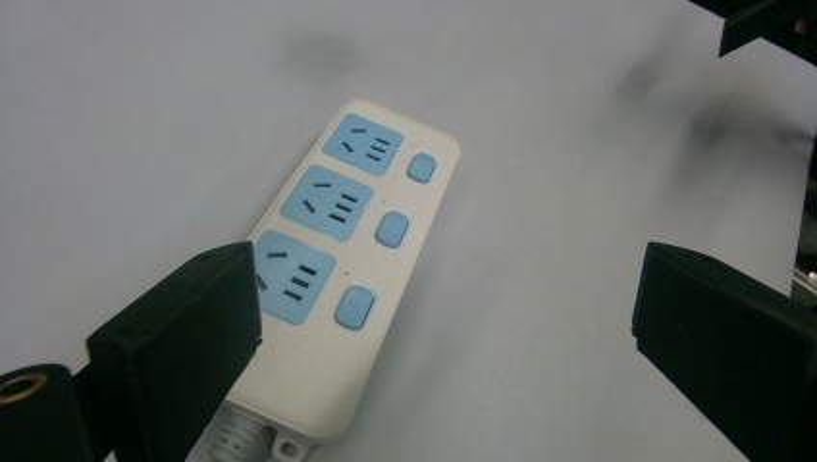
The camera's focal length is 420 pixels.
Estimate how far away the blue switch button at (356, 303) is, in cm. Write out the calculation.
Physical span ≈ 1.7 cm
Edge pixels: (345, 326), (364, 288)
Span in the image = √((364 - 345)² + (326 - 288)²) = 42 px
Depth = focal length · physical span / span in the image = 420 · 1.7 / 42 = 17.0 cm
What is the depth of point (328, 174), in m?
0.204
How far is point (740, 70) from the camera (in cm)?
40.4
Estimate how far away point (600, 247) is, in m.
0.250
